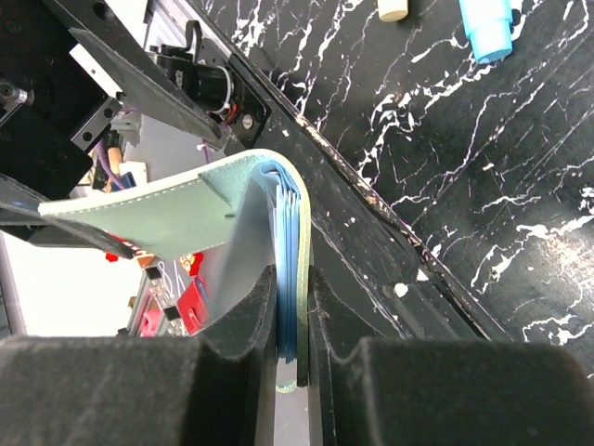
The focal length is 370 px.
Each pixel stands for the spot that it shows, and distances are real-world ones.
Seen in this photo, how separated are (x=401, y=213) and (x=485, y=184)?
0.08m

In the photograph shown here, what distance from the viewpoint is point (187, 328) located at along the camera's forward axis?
70.3cm

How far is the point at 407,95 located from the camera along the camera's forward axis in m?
0.34

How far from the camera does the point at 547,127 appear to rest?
0.26 meters

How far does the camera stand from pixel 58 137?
20.3cm

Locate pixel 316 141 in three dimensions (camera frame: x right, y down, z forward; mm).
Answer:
(22, -100, 431)

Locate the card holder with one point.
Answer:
(159,218)

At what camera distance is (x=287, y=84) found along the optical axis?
0.45 m

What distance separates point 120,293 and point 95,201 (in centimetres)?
261.4

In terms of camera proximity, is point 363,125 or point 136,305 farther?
point 136,305

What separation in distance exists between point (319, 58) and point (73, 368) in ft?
1.41

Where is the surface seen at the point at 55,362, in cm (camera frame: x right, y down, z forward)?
(-2.2, 1.2, 3.2)

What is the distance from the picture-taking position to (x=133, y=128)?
81.3cm

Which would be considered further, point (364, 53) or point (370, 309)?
point (370, 309)

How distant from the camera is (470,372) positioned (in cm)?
3.1

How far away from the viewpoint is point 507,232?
0.29m

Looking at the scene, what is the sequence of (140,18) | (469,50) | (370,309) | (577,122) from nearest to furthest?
(577,122)
(469,50)
(370,309)
(140,18)

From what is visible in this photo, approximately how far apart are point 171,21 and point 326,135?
43.1cm
